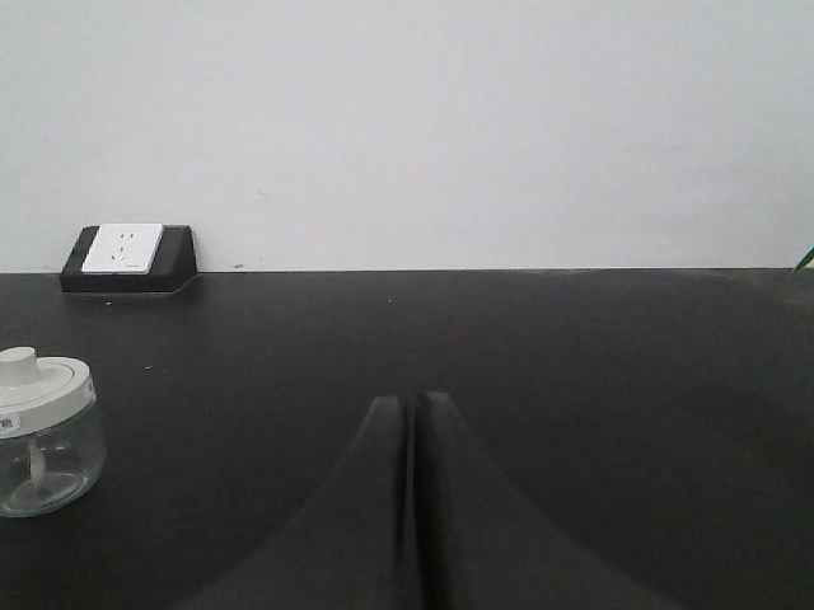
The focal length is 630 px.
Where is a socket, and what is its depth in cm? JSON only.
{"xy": [125, 256], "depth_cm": 82.8}
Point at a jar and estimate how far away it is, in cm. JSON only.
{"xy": [43, 433], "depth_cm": 38.2}
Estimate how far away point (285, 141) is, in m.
0.835
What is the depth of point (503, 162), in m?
0.836
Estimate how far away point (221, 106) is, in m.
0.822
